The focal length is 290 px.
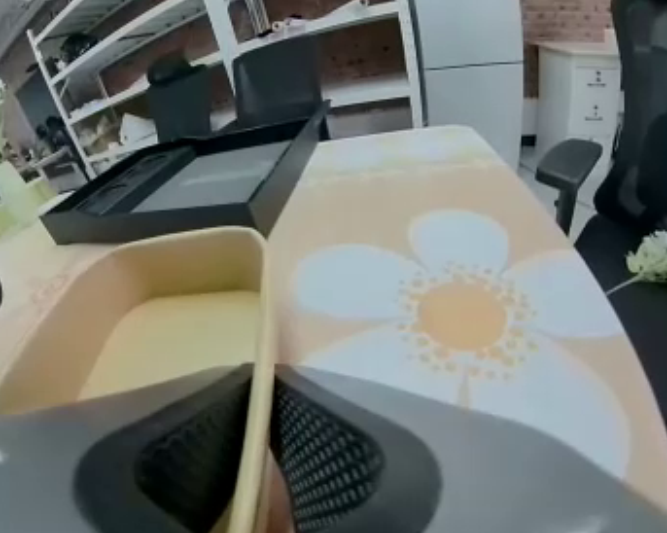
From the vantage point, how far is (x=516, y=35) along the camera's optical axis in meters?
1.072

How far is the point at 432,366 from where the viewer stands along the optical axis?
0.123 m

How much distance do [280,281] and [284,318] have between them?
0.092 feet

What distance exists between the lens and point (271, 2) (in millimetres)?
1501

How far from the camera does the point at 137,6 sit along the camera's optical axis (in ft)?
4.941

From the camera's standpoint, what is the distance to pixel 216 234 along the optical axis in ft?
0.455

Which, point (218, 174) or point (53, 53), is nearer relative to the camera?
point (218, 174)

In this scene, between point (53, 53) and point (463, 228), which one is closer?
point (463, 228)

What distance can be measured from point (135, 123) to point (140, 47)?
2.654ft

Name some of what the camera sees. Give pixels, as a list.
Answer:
- container (162,310)

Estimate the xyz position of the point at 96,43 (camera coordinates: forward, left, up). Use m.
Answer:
(1.396, 1.788, 1.724)

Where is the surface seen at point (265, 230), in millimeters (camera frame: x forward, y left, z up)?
(202, 48, 25)

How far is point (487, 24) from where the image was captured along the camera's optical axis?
1.063 metres

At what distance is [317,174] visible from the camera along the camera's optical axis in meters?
0.277

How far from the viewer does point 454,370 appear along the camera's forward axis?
12.0 cm

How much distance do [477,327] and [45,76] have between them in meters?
3.353

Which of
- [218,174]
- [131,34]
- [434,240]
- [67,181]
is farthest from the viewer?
[67,181]

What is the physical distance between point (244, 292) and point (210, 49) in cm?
250.7
